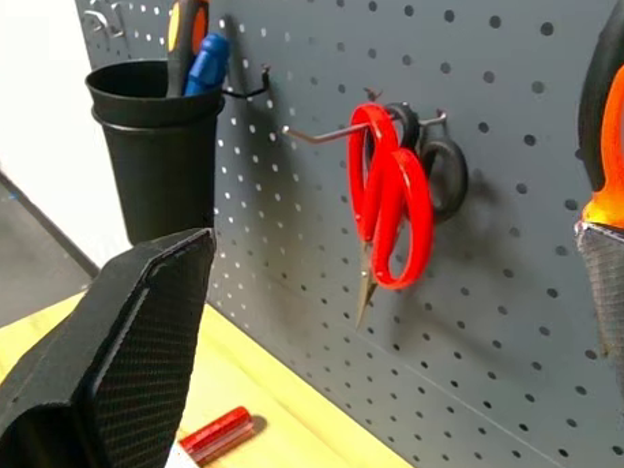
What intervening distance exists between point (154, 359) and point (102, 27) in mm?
530

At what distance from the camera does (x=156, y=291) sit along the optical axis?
7.7cm

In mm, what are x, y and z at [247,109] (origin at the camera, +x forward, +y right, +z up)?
(397, -47, 92)

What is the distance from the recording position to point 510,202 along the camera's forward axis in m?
0.257

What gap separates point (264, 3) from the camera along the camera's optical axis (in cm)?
33.7

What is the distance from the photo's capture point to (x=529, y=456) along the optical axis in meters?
0.325

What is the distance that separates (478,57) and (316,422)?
1.076 ft

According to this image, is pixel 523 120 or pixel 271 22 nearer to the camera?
pixel 523 120

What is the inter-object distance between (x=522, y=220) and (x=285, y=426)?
0.286 m

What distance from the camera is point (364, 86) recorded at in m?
0.301

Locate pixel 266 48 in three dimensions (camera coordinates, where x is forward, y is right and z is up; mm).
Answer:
(353, -30, 123)

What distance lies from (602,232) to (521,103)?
0.513 ft

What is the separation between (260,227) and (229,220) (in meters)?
0.049

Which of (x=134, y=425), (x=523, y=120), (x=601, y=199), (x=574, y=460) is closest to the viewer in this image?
(x=134, y=425)

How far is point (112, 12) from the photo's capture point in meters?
0.495

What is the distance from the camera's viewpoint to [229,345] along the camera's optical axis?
546mm

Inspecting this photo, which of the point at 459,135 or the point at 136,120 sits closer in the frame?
the point at 459,135

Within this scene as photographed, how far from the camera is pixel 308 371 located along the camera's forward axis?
1.630 feet

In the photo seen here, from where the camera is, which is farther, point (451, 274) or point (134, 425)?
point (451, 274)

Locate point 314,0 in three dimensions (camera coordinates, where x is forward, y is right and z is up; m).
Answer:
(0.304, 0.001, 0.134)

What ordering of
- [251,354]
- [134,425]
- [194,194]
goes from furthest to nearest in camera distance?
1. [251,354]
2. [194,194]
3. [134,425]

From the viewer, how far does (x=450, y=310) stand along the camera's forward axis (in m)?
0.323

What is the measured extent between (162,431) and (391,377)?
1.136ft
